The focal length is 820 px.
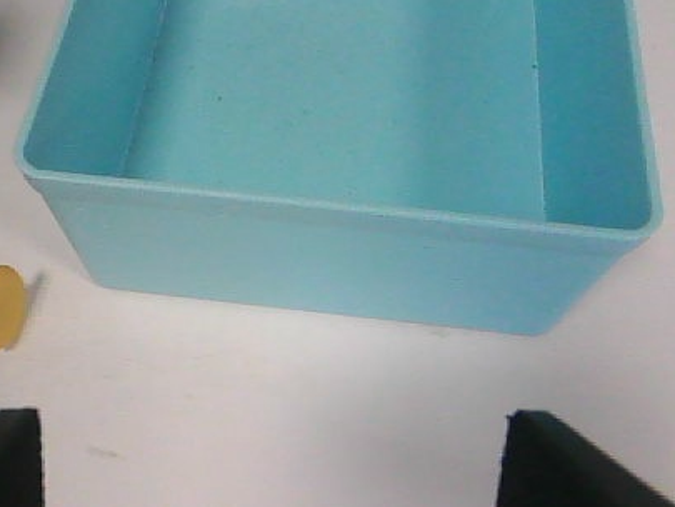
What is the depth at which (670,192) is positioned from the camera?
1.461 ft

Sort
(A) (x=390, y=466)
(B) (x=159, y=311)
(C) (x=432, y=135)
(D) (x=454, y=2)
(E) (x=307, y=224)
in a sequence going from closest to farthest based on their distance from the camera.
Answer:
(E) (x=307, y=224) → (A) (x=390, y=466) → (B) (x=159, y=311) → (C) (x=432, y=135) → (D) (x=454, y=2)

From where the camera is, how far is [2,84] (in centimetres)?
45.2

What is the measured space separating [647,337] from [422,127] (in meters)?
0.155

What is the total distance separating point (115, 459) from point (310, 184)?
0.556ft

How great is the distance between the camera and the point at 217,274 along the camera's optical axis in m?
0.363

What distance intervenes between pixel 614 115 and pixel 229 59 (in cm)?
21.5

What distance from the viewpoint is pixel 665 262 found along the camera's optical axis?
423mm

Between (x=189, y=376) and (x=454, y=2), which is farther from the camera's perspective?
(x=454, y=2)

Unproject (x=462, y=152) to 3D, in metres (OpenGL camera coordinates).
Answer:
(0.066, 0.053, -0.445)

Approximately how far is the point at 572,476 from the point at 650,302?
0.340m

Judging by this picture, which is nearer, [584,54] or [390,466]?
[390,466]

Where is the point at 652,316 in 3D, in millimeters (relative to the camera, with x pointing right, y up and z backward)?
(150, -30, -407)

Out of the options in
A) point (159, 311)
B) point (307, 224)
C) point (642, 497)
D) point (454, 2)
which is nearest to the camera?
point (642, 497)

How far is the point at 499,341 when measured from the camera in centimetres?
39.4

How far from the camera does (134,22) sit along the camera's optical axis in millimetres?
433

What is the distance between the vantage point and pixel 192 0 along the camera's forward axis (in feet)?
1.609

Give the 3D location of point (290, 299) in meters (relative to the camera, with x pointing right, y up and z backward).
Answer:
(-0.022, -0.021, -0.382)

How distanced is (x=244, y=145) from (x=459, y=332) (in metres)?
0.150

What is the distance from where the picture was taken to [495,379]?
38.4 cm

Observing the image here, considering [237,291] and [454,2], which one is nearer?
[237,291]

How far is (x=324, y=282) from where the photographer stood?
36.2 centimetres

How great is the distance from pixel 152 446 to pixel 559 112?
0.850 feet
